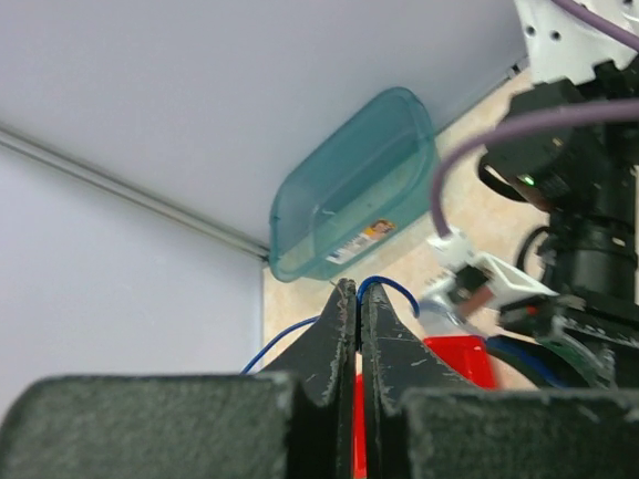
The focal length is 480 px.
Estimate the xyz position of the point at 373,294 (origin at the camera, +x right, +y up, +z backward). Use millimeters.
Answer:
(15, -15, -127)

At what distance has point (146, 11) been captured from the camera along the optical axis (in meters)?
0.692

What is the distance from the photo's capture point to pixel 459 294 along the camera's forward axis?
0.271 metres

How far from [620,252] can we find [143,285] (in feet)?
2.531

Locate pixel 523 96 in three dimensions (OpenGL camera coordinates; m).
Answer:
(0.131, 0.092, -0.296)

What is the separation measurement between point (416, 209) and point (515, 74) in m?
0.268

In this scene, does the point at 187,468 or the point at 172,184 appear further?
the point at 172,184

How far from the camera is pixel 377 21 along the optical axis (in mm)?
718

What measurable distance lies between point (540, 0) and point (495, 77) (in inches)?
20.62

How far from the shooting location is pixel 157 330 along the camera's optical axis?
84.3 cm

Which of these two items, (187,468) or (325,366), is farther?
(325,366)

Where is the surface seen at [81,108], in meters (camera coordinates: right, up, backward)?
(-0.385, 0.213, -0.805)

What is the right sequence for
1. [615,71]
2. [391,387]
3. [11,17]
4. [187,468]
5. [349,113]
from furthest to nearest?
[349,113]
[11,17]
[615,71]
[391,387]
[187,468]

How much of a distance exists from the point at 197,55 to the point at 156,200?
0.322 m

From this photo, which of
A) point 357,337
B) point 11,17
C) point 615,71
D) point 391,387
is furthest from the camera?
point 11,17

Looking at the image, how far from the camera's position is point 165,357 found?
82.5cm

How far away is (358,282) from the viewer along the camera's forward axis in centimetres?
79.4

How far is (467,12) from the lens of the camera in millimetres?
712

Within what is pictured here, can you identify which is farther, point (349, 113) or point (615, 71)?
point (349, 113)

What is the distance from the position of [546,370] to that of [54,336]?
68.8 centimetres

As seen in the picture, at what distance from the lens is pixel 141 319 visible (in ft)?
2.735

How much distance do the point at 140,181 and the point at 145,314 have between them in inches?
10.12

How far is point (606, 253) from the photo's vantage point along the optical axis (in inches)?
11.07
